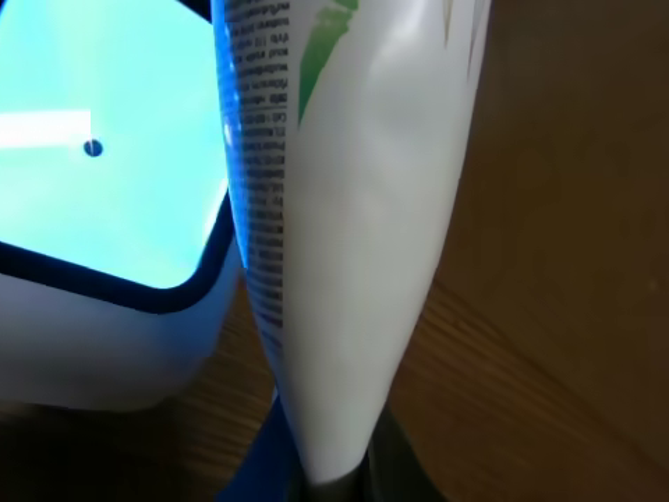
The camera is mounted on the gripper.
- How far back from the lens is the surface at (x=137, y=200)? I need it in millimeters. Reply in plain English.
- Relative to the camera, the surface at (x=137, y=200) sits at a depth of 116 mm.
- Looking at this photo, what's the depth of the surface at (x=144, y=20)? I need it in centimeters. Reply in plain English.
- The surface at (x=144, y=20) is at a depth of 11.4 cm.
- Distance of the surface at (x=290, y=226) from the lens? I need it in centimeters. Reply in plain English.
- The surface at (x=290, y=226) sits 6.3 cm from the camera.
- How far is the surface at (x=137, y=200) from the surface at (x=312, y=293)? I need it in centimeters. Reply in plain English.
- Measured in 3D, the distance from the surface at (x=137, y=200) to the surface at (x=312, y=293) is 7.3 cm.
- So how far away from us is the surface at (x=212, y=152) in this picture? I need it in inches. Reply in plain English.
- The depth of the surface at (x=212, y=152) is 5.0 in.
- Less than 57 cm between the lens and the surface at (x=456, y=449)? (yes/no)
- Yes
